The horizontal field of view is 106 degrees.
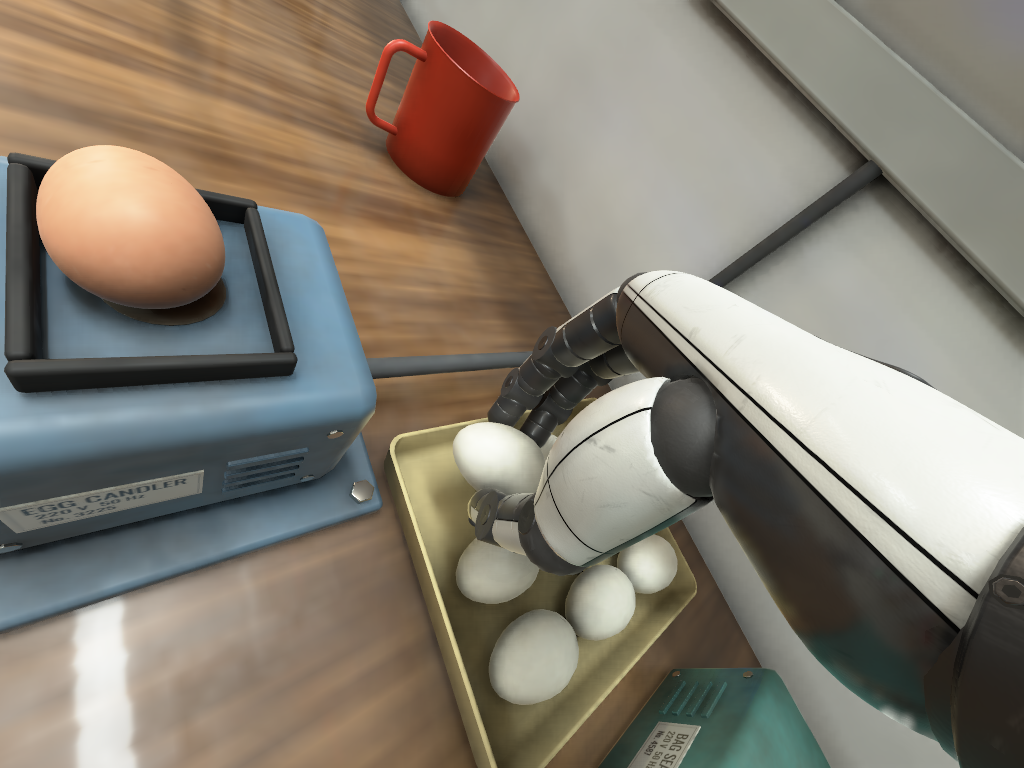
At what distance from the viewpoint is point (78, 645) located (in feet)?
0.52

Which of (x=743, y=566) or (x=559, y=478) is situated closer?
(x=559, y=478)

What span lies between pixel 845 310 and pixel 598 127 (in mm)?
341

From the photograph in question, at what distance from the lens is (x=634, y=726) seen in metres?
0.27

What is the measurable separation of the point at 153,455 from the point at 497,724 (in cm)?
23.1

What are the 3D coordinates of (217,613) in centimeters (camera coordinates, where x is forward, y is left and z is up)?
(18.6, 14.2, -11.0)

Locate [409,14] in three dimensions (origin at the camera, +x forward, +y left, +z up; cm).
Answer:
(74.7, 19.8, 71.4)

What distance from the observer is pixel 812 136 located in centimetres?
32.8

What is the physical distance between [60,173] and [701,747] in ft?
1.23

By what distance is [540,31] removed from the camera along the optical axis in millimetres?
524

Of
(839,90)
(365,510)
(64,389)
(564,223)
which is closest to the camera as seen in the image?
(64,389)

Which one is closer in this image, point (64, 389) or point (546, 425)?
point (64, 389)

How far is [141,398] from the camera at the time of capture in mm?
120

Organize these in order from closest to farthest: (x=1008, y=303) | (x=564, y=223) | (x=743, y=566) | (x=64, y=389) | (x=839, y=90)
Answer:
(x=64, y=389)
(x=1008, y=303)
(x=839, y=90)
(x=743, y=566)
(x=564, y=223)

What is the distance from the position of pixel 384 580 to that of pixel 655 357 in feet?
0.69

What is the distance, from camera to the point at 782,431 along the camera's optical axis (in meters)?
0.08

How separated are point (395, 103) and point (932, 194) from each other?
591 millimetres

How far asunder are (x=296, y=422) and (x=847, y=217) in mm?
423

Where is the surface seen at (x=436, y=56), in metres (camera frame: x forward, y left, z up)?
(0.383, 0.075, 0.325)

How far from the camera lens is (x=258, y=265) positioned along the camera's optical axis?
0.513 feet

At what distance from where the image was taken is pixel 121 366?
11.2 cm

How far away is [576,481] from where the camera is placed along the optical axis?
0.370 ft

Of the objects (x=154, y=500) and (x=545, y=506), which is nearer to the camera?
(x=545, y=506)
